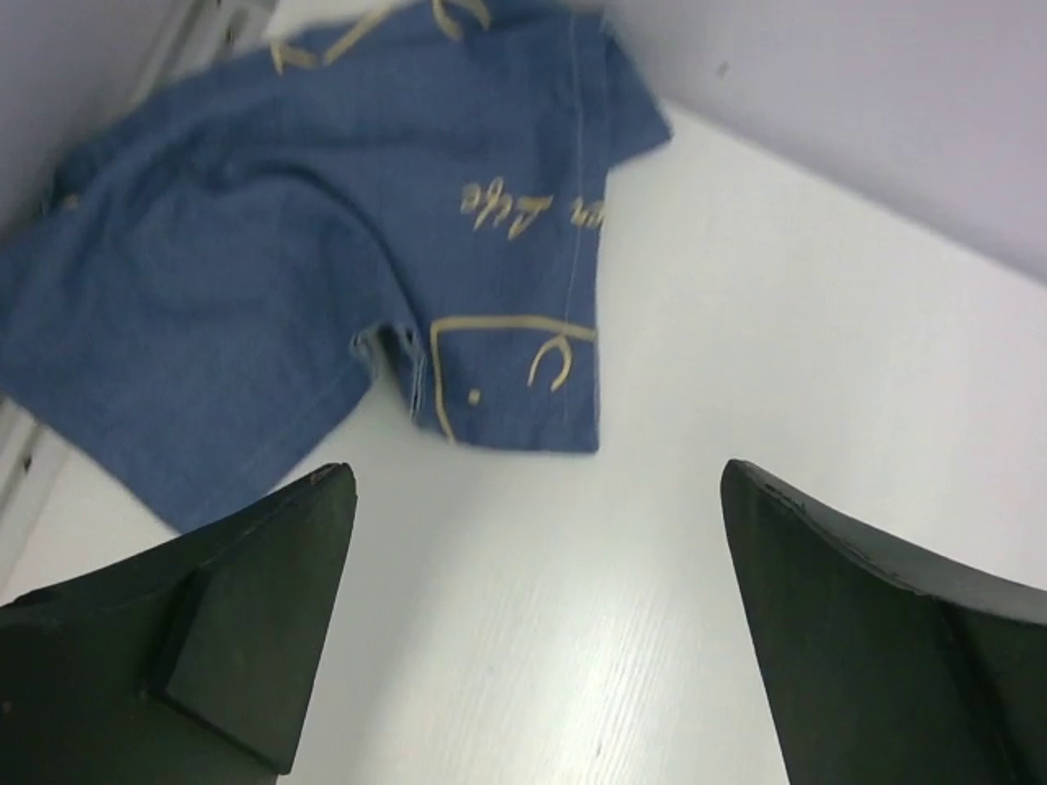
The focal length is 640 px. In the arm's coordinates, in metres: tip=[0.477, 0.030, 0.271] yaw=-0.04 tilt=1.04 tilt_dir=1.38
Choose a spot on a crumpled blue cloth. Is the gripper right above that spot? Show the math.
Crumpled blue cloth: pixel (311, 247)
Going straight down, the gripper lands at: (444, 485)
Offset right in the image ≈ -0.083 m
Offset up in the image ≈ 0.141 m
Image right, in the arm's axes = (cos(yaw), sin(yaw)) = (cos(-0.04), sin(-0.04)) = (0.999, -0.040)
Image up, in the arm's axes = (-sin(yaw), cos(yaw)) = (0.040, 0.999)
Move = offset right * image right + offset up * image up = -0.083 * (0.999, -0.040) + 0.141 * (0.040, 0.999) = (-0.077, 0.144) m
Goal = tip + move = (0.477, 0.030) + (-0.077, 0.144) = (0.400, 0.174) m
Distance to move = sqrt((-0.077)^2 + 0.144^2) = 0.163 m
Lined up (within 0.02 m)? 0.163 >= 0.02, so no
